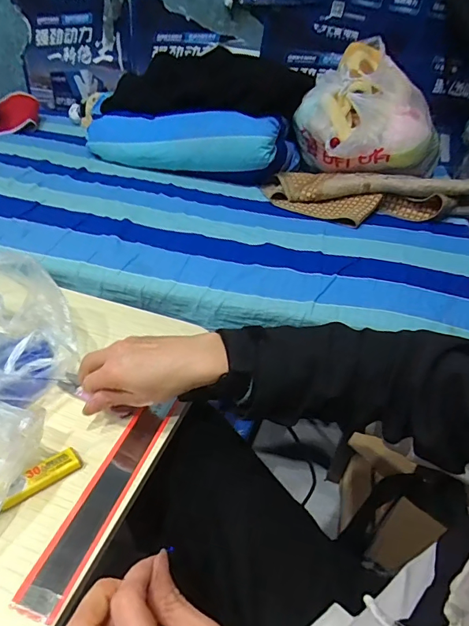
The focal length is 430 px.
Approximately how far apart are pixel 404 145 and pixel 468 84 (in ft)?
1.43

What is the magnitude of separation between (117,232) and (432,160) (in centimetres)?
81.9

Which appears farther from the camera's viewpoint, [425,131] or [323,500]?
[425,131]

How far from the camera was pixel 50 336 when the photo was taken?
44.3cm

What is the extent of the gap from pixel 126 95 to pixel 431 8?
3.004ft

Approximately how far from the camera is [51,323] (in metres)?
0.49

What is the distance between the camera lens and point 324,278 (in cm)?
73.2

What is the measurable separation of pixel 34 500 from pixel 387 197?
90.7 cm

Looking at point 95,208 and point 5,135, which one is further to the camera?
point 5,135

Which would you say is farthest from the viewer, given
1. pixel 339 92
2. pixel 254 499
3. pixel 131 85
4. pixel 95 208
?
pixel 131 85

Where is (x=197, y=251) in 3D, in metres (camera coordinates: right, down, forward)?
(-0.069, -0.113, 0.790)

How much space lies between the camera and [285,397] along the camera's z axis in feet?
1.32

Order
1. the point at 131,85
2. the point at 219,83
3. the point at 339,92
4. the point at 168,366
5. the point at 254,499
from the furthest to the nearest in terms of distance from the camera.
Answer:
1. the point at 131,85
2. the point at 219,83
3. the point at 339,92
4. the point at 254,499
5. the point at 168,366

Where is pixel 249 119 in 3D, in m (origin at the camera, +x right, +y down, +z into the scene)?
(0.035, -0.449, 0.997)

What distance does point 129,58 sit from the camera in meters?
1.34

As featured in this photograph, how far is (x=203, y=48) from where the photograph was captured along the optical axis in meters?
1.30

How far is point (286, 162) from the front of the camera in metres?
1.13

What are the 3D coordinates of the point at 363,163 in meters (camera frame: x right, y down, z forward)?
(0.317, -0.368, 1.053)

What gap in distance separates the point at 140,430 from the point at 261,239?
0.49 m

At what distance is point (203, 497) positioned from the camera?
0.56 m

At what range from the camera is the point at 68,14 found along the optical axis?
1338mm

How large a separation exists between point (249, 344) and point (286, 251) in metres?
0.45

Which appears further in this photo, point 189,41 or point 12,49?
point 12,49
